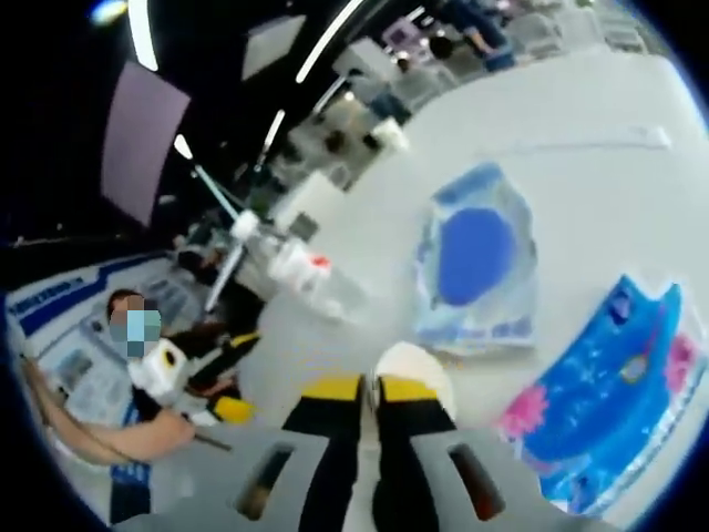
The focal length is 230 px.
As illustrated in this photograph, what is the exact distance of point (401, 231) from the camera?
0.34m

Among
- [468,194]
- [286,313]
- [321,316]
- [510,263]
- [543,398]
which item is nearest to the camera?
[543,398]

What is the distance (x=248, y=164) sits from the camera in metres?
3.94

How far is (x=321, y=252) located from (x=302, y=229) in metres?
1.61

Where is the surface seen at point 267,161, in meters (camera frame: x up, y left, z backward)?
(2.230, 2.006, -4.121)

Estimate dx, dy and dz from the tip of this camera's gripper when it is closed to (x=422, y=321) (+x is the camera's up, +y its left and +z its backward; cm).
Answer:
(1.1, -3.8, -7.0)

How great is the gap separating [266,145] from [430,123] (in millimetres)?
4552

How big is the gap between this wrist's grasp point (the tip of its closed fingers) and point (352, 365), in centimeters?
12.6

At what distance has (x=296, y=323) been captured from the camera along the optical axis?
0.40 meters

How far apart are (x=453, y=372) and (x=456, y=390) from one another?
1.5cm

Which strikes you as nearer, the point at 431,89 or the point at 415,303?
the point at 415,303

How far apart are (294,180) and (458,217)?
16.006 feet

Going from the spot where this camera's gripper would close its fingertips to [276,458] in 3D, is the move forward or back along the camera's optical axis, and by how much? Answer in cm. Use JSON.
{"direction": "back", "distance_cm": 8.1}

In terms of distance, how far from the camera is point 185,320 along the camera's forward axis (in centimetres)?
245.2

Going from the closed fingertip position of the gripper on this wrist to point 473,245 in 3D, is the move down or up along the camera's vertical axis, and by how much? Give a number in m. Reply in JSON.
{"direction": "up", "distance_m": 0.079}

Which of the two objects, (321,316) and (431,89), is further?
(431,89)

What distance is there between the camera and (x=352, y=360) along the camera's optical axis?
9.65 inches

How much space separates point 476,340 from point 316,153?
5.08m

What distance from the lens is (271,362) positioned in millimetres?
380

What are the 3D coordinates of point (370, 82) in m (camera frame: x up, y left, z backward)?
(2.636, -0.061, -2.522)

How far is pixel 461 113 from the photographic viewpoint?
459 millimetres

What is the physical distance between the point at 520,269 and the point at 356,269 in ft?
0.80

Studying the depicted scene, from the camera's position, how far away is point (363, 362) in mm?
232

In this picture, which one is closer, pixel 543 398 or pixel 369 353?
pixel 543 398

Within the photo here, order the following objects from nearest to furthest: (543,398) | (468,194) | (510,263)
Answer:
(543,398) → (510,263) → (468,194)

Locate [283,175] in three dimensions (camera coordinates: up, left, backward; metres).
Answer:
(1.958, 1.709, -4.354)

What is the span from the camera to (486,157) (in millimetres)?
285
